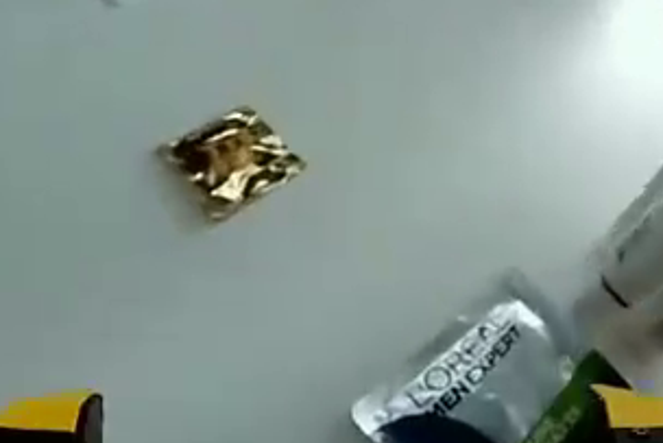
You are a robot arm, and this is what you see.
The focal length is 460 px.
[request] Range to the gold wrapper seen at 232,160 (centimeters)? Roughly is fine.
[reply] 25
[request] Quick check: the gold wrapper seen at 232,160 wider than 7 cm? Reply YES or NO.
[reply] NO.
